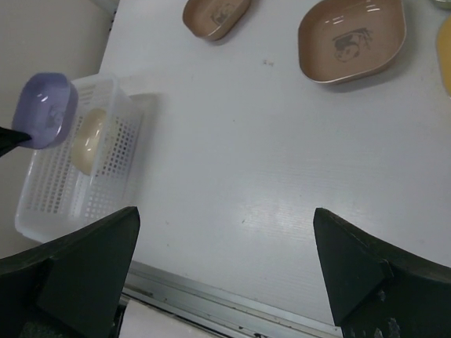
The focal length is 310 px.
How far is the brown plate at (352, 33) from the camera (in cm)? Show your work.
Physical size ≈ 15.1 cm
Edges: (299, 39), (405, 32)
Size in pixels = √((405 - 299)² + (39 - 32)²) = 106 px
Distance from the camera = focal length · physical size / size in pixels = 310 · 15.1 / 106 = 44.2 cm
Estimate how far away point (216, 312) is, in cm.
47.2
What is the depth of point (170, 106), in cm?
64.2
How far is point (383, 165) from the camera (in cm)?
38.8
